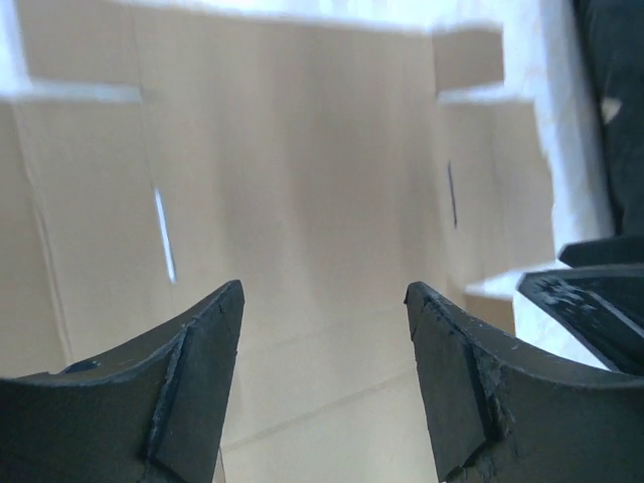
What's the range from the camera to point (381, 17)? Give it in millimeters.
about 335 mm
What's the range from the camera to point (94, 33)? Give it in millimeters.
about 237 mm
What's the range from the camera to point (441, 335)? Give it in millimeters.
about 109 mm
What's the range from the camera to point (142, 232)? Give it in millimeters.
about 249 mm
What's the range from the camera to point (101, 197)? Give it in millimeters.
about 238 mm
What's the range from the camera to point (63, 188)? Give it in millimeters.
about 229 mm
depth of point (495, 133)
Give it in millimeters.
about 399 mm
